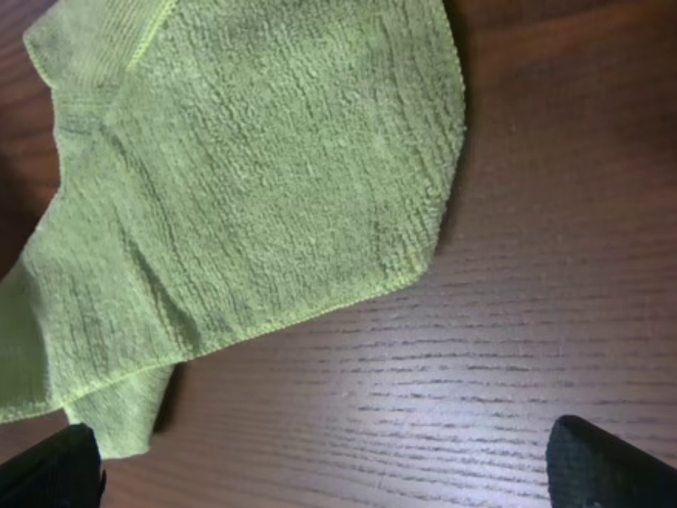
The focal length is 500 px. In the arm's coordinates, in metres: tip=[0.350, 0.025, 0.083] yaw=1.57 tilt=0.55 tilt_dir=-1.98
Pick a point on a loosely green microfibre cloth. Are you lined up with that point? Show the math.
Loosely green microfibre cloth: at (261, 115)
Spot straight below the gripper: (446, 326)
Error right in the picture ≈ -0.074 m
Error up in the picture ≈ 0.073 m
Picture right, in the arm's axes = (cos(yaw), sin(yaw)) = (cos(1.57), sin(1.57)) = (0.001, 1.000)
Picture up, in the arm's axes = (-sin(yaw), cos(yaw)) = (-1.000, 0.001)
Move = error right * picture right + error up * picture up = -0.074 * (0.001, 1.000) + 0.073 * (-1.000, 0.001) = (-0.073, -0.074) m
Target = tip + move = (0.350, 0.025) + (-0.073, -0.074) = (0.277, -0.049) m
Length of the move = sqrt((-0.073)^2 + (-0.074)^2) = 0.104 m
Lined up (within 0.02 m)? 0.104 >= 0.02, so no
